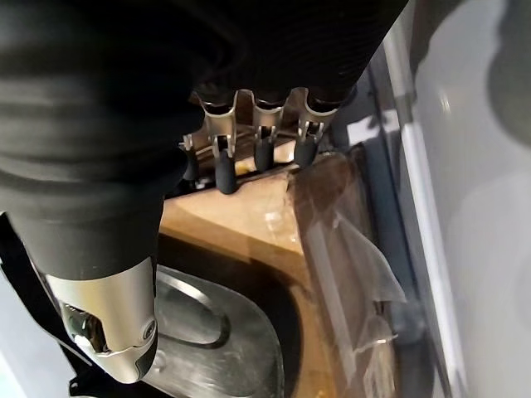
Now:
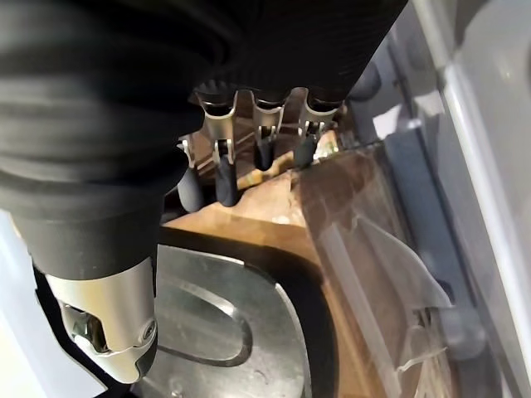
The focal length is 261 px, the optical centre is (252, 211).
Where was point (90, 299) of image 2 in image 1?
on the gripper
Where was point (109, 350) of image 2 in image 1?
on the gripper
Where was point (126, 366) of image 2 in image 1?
on the gripper
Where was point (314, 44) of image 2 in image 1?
on the gripper
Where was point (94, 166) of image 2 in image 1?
on the gripper
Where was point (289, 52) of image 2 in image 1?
on the gripper
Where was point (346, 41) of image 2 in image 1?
on the gripper
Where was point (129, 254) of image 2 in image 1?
on the gripper
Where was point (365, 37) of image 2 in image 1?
on the gripper
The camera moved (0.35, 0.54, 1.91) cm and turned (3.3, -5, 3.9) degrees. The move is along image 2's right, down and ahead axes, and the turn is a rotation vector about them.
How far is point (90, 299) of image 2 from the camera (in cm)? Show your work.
Match in image 1: it moves with the camera, so can't triangulate
Depth by eye: about 7.1 cm
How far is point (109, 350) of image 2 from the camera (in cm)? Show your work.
Match in image 1: it moves with the camera, so can't triangulate
Depth by eye: about 8.4 cm
